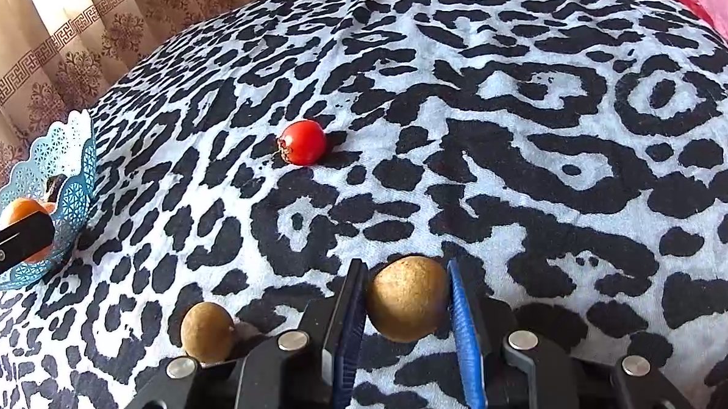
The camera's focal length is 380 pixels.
Q: If the image were displayed upside down on a monitor, which of the tomato seen at x=300, y=141 or the round brown fruit seen at x=409, y=292 would a viewer see further down the screen?
A: the tomato
Q: If the two objects were actually the same size, which would look smaller in the image, the round brown fruit seen at x=409, y=292 or the tomato seen at x=300, y=141?
A: the tomato
Q: In a NumPy image array indexed as img[row, col] with row 0 at the top, is the row index of the tomato seen at x=300, y=141 smaller than that of the round brown fruit seen at x=409, y=292?
A: yes
